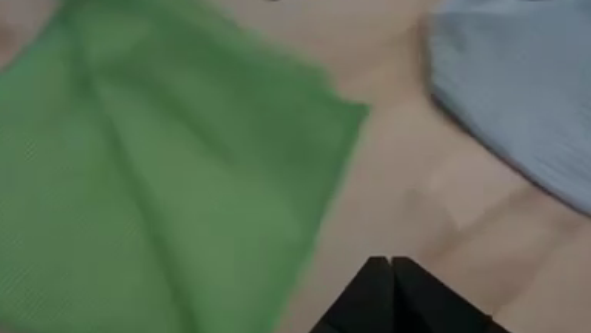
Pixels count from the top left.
Prompt: I'd like the distance from the camera to the light grey towel at <576, 99>.
Response: 37.1 centimeters

Prompt: Given point <136, 113> and point <520, 3>, return the one closer to the camera.
Response: Point <136, 113>

Prompt: Which is at a greater distance from the camera, point <534, 84> or point <339, 221>?
Response: Point <534, 84>

Prompt: Estimate the distance from the camera to point <46, 0>.
Response: 27.0 centimeters

Prompt: How far apart, point to point, are point <534, 84> and the light grey towel at <576, 99>?
Response: 4.6 centimeters

Prompt: What's the range from the camera to point <317, 221>?
Response: 27.0 centimeters

Prompt: Camera-to-point <213, 207> range?
Response: 25.4 centimeters

